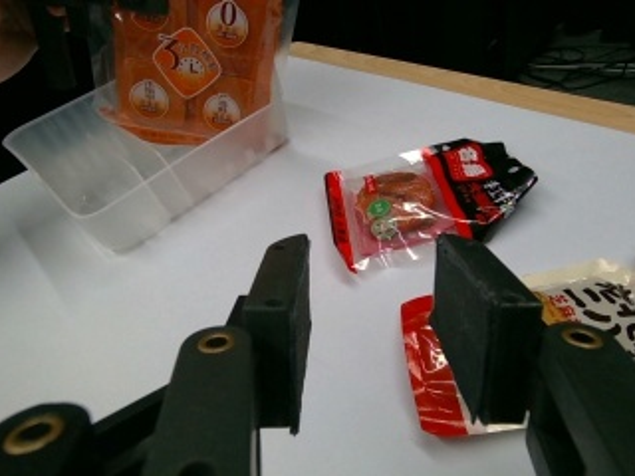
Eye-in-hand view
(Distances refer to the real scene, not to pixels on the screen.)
> From point (463,205), how far is point (489,92)?
9.3 inches.
> the depth at point (463,205)?
12.0 inches.
> Is point (306,141) further away from the camera than point (358,425)? Answer yes or no.
Yes.
> Which is the far one, point (159,342) or point (213,419)?
Point (159,342).
> What is the distance between the camera and point (483,28)?
60.5 inches.
> How far from the camera would you say point (489,92) is?
18.6 inches.
